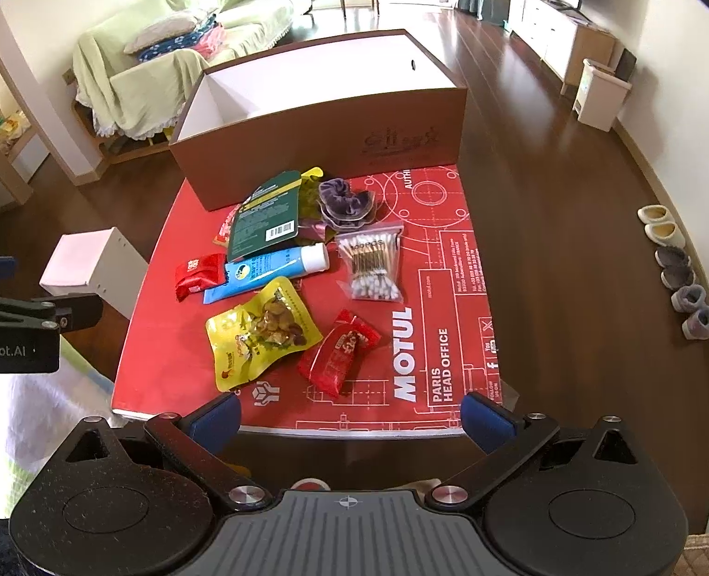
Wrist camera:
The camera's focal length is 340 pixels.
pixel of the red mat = x=442, y=278
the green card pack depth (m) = 0.352
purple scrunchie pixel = x=344, y=202
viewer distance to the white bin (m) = 1.369
